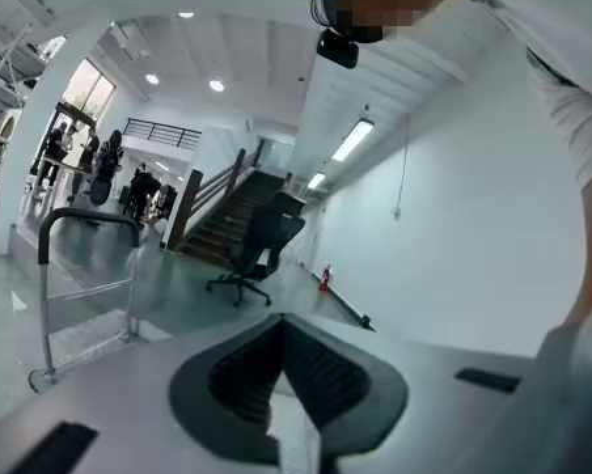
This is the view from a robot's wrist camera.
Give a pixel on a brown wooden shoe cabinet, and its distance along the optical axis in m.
I'd need a view that shows the brown wooden shoe cabinet, and this one doesn't.
Compared to the spot at pixel (400, 118), how much farther from the lens is the spot at pixel (273, 47)?
1.66m.
Is there a chair in view? True or false?
True.
Roughly how far is the spot at pixel (456, 202) from the spot at pixel (380, 160) in the actual scene?
That's roughly 1.73m.
